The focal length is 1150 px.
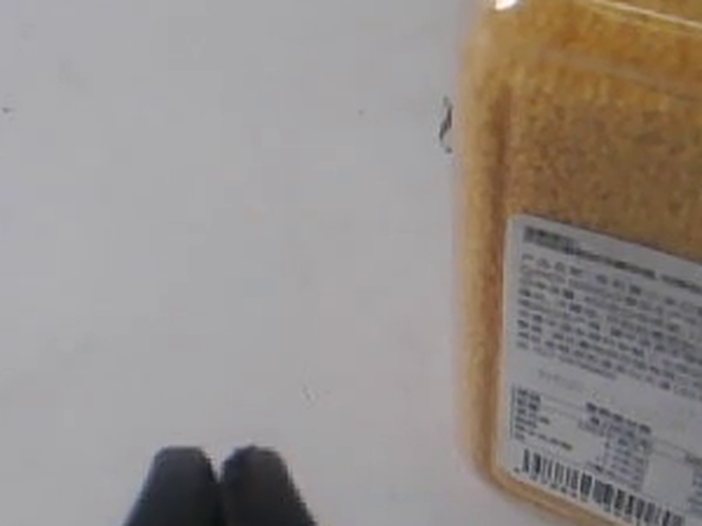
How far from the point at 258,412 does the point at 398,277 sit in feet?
0.159

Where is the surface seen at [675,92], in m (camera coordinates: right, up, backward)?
(0.036, 0.020, -0.137)

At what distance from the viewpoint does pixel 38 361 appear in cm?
26.9

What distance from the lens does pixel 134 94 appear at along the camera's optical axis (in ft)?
1.066

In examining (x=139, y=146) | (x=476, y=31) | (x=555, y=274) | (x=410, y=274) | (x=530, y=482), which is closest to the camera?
(x=476, y=31)

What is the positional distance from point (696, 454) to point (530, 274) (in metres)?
0.041

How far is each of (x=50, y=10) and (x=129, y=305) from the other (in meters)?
0.124

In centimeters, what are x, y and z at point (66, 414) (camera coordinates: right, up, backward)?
(-6.5, -3.5, -25.9)

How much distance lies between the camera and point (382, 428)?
0.252 m

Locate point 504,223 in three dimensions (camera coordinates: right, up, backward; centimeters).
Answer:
(2.2, 0.6, -17.0)

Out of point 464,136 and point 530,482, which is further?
point 530,482

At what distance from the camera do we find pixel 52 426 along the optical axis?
0.846 ft

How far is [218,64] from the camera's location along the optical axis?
1.082 ft

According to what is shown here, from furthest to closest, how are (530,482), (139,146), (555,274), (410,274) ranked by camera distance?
(139,146), (410,274), (530,482), (555,274)

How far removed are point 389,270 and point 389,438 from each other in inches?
1.81

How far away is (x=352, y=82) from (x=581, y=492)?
143 mm

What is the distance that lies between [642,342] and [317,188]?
5.37 inches

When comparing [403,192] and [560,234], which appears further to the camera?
[403,192]

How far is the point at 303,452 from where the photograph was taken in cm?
25.0

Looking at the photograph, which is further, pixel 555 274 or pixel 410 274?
pixel 410 274

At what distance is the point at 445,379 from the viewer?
25.9 cm

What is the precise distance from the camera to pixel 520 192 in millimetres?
162

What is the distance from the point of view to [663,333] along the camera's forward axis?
17.0 cm
